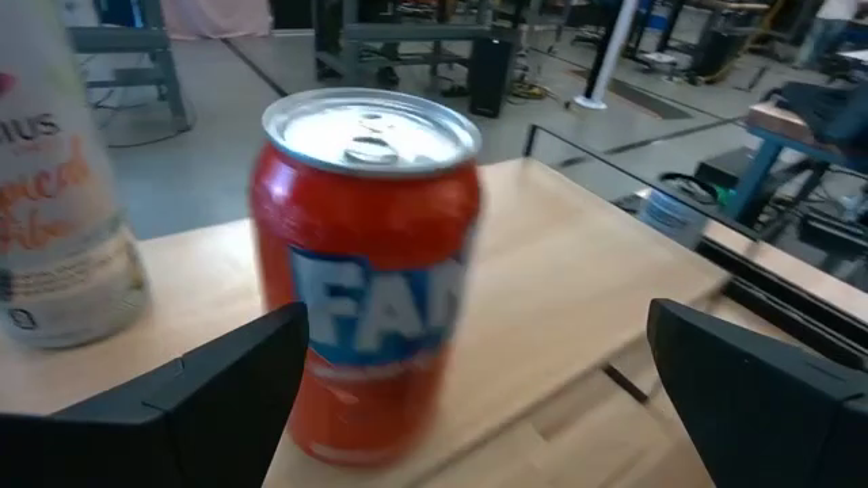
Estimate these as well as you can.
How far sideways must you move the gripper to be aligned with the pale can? 0.150m to the left
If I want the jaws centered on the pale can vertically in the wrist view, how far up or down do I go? 0.015m up
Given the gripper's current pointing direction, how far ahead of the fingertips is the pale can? about 0.061m
